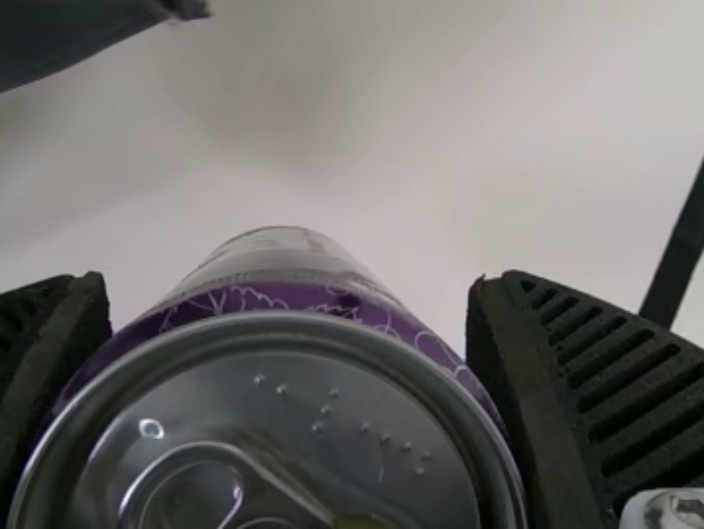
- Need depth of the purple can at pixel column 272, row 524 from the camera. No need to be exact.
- 8 cm
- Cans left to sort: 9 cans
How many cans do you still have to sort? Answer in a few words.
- 9 cans.
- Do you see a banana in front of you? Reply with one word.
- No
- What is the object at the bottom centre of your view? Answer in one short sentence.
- It is a drink can with a silver top and a purple side.
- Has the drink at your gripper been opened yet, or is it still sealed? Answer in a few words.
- Still sealed.
